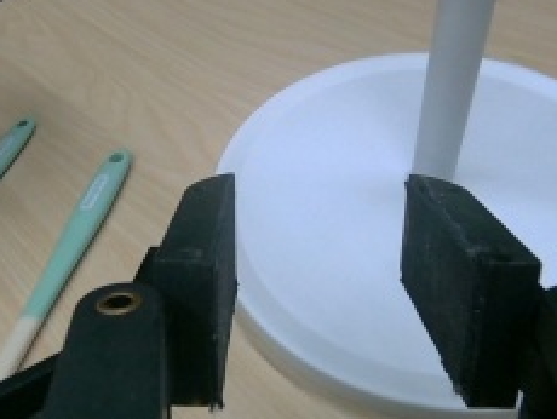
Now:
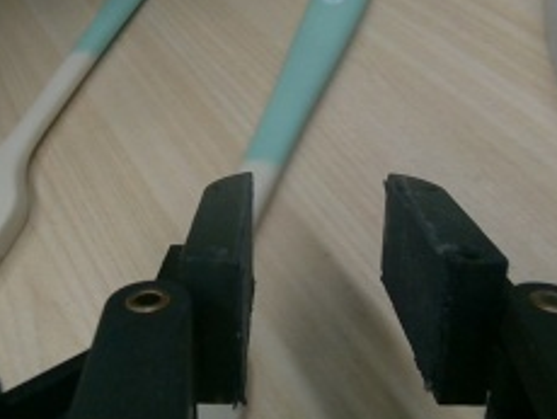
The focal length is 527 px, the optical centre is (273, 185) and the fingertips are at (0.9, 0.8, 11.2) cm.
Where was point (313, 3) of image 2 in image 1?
[76, 209]
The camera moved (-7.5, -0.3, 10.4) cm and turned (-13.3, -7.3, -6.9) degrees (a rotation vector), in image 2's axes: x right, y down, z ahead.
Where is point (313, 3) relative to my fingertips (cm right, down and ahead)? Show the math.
Same point in image 1: (76, 209)
Lens distortion: small
Corrected for the turn = (76, 209) rotated by (13.3, 7.3, 6.9) degrees = (152, 67)
Parallax in x = 152 - 313 = -161 px
Pixels from centre = 152 - 273 = -121 px
Depth = (focal length * move right - pixels from centre * move ahead) / parallax = (527 * (-7.5) - (-121) * 10.4) / (-161) = (-3952.5 - (-1258.4)) / (-161) = -2694.1 / (-161) = 16.7 cm
Right of the camera = (x - centre x) * depth / focal length = (313 - 273) * 16.7 / 527 = 1.3 cm
Down from the camera = (y - centre y) * depth / focal length = (3 - 185) * 16.7 / 527 = -5.8 cm
Offset = (right, down, depth) - fingertips = (1.3, -5.8, 16.7) - (0.9, 0.8, 11.2) = (0.4, -6.6, 5.5) cm
If I closed now, would that point be between the fingertips? no
